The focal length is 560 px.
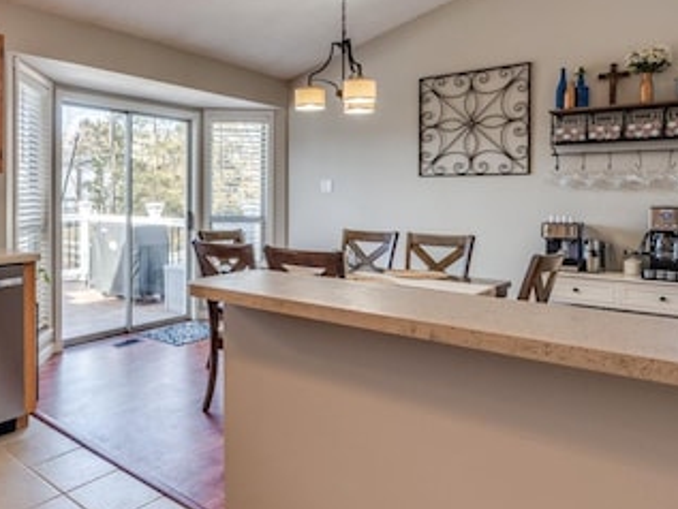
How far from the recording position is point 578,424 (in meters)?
1.33

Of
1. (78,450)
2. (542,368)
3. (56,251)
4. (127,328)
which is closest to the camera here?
(542,368)

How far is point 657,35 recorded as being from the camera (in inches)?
162

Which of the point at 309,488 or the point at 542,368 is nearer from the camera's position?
the point at 542,368

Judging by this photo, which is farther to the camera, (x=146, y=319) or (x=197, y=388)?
(x=146, y=319)

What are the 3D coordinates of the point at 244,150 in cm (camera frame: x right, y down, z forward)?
(-96, -103, 538)

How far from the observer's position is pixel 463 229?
4787 millimetres

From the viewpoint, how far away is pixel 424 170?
4892 millimetres

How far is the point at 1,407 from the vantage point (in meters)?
2.55

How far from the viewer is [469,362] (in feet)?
4.73

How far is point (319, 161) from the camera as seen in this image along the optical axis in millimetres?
5390

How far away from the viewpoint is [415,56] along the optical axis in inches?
191

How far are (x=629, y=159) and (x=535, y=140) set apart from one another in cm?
58

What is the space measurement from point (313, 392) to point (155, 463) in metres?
1.26

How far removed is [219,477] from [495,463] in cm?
145

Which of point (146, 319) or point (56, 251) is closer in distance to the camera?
point (56, 251)

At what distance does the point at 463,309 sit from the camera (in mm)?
1493

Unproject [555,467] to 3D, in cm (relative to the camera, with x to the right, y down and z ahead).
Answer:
(43, 45, 136)

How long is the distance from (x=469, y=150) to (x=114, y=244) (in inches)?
120

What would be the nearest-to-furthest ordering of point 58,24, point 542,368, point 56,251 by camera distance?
1. point 542,368
2. point 58,24
3. point 56,251

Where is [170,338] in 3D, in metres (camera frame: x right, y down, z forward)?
(-1.45, 0.72, 4.56)

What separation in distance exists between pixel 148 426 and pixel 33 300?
913 millimetres

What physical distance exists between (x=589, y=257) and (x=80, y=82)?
3.82 meters
